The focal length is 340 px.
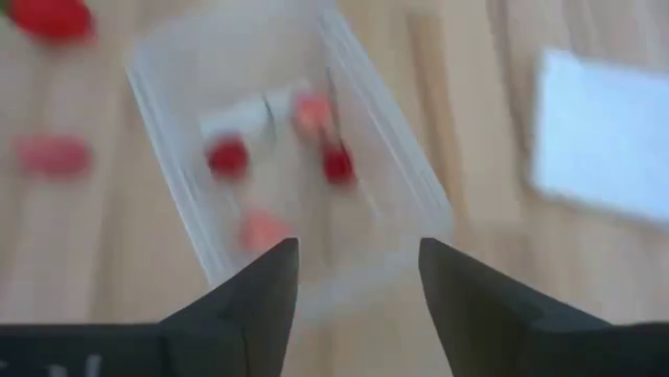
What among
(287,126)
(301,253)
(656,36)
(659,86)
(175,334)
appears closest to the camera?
(175,334)

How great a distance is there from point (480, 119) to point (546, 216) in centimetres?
8.2

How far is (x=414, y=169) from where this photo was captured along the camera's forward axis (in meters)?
0.234

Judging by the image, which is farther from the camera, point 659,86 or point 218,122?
point 659,86

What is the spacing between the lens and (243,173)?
0.221 m

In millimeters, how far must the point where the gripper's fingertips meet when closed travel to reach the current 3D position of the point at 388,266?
112

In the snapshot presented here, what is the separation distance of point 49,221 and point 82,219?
0.059 feet

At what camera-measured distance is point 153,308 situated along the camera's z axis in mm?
194

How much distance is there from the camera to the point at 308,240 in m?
0.213

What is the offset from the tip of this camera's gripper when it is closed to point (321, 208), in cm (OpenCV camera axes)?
(-1.7, -0.7, 11.0)

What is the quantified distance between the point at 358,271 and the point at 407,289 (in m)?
0.033

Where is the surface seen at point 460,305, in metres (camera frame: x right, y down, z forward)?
(0.031, 0.027, 0.080)

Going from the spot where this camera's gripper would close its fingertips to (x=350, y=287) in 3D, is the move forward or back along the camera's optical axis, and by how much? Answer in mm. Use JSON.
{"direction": "forward", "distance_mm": 99}

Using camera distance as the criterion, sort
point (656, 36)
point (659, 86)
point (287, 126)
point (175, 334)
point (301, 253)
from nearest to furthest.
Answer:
point (175, 334) → point (301, 253) → point (287, 126) → point (659, 86) → point (656, 36)

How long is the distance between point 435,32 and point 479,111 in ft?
0.241

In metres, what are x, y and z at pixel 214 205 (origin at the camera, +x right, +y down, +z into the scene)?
(-0.073, 0.010, 0.213)

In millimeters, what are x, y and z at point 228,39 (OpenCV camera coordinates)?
(-75, -110, 246)

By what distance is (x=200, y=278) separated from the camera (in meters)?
0.201

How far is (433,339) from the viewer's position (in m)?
0.204

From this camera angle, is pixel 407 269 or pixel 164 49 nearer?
pixel 407 269

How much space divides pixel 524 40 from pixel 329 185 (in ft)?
0.675

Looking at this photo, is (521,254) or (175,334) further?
(521,254)

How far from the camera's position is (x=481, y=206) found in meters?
0.231

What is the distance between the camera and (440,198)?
0.230 meters

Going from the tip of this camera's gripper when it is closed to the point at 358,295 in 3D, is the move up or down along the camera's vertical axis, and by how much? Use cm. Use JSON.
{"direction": "down", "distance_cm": 4.6}

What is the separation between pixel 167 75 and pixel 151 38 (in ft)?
0.111

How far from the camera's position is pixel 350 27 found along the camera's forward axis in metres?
0.261
